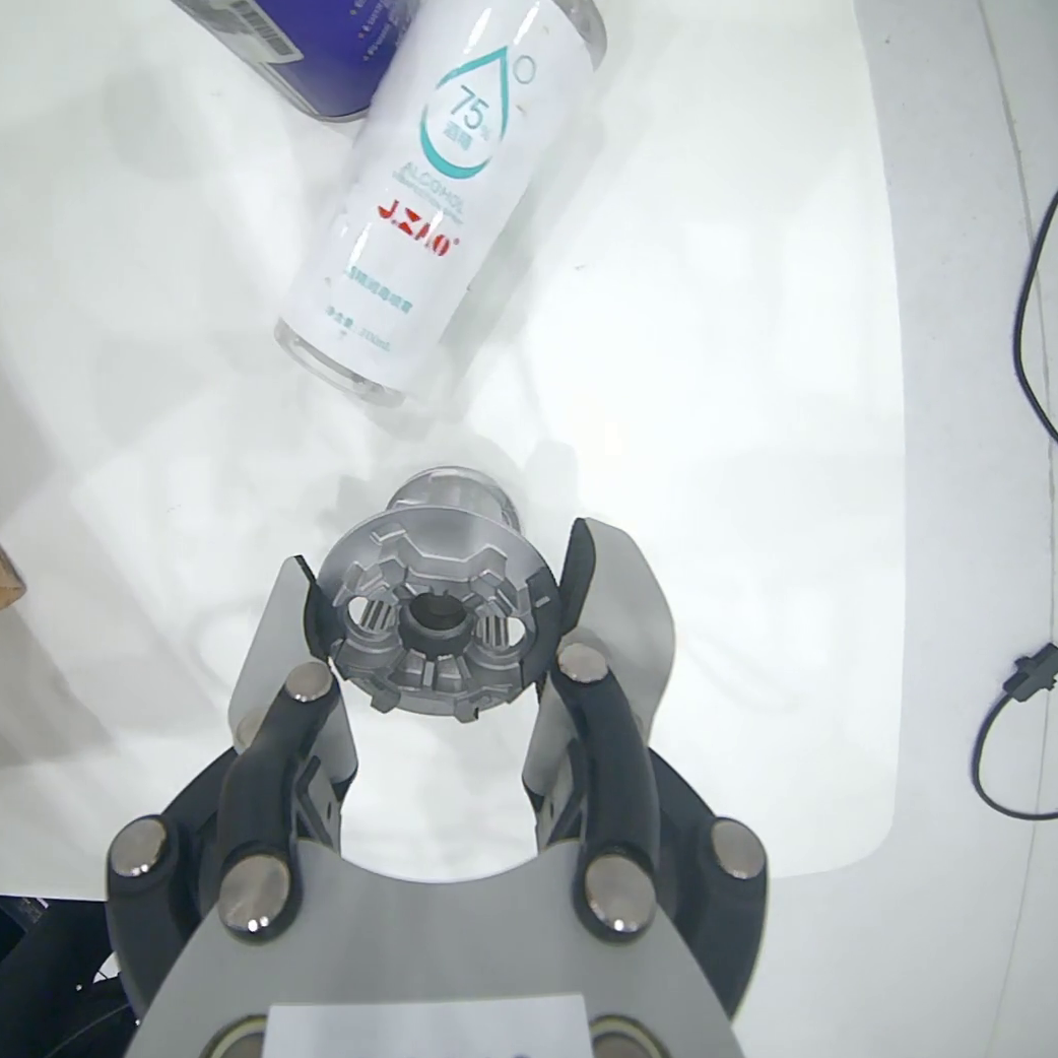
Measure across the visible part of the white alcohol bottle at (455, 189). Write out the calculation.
True span ≈ 3.9 cm
Endpoints: (355, 141), (510, 216)
Span in the image = √((510 - 355)² + (216 - 141)²) = 172 px
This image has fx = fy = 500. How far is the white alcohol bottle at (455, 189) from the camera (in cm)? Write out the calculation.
Distance = focal length × true span / span in the image = 500 × 3.9 / 172 = 11.3 cm
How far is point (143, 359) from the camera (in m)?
0.170
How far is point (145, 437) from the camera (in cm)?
18.1
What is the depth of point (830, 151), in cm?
11.7
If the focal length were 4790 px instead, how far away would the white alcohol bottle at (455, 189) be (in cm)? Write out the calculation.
Distance = focal length × true span / span in the image = 4790 × 3.9 / 172 = 108.6 cm
